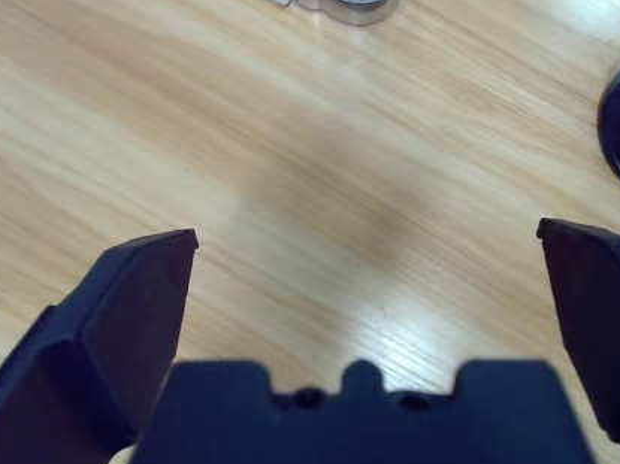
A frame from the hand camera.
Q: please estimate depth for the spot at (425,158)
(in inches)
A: 12.0
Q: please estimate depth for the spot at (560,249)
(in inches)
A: 4.2
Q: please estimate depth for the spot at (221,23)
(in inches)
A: 12.9
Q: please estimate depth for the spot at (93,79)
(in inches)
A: 12.9
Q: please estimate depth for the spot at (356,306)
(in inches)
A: 11.6
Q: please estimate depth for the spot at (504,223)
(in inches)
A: 11.6
